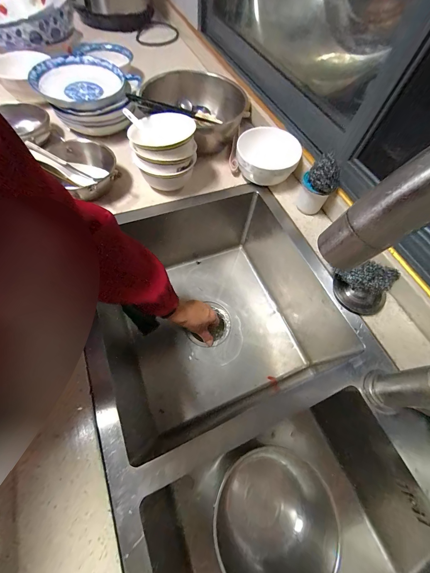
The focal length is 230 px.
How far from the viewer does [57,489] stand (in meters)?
0.249

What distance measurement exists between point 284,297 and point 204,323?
196 mm

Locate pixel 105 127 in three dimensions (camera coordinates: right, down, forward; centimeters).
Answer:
(-23.6, -34.3, 49.8)

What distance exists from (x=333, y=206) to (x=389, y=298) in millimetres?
201

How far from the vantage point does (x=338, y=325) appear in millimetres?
399

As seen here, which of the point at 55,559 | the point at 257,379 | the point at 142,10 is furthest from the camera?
the point at 142,10

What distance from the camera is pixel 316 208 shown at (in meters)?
0.470

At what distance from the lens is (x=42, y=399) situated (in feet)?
0.918

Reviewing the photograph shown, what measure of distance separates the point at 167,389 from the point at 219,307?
213 mm

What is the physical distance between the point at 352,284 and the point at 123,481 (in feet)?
1.320

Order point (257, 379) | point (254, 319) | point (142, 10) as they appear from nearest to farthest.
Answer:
1. point (257, 379)
2. point (254, 319)
3. point (142, 10)

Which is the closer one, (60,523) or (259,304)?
(60,523)

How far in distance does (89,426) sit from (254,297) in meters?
0.413

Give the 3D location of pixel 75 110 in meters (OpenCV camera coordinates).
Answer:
(-0.280, -0.356, 0.466)

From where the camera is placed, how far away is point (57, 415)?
279mm

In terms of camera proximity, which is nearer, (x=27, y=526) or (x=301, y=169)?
(x=27, y=526)

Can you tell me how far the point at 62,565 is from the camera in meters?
0.224

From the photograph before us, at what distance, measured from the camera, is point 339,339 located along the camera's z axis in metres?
0.406

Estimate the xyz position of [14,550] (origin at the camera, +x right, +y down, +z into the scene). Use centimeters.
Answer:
(-19.3, 25.5, 22.3)

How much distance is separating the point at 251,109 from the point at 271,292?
468mm

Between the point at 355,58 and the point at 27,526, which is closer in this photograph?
the point at 27,526

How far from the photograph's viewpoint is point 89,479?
25.8 centimetres

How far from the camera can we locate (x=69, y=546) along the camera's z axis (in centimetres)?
23.1
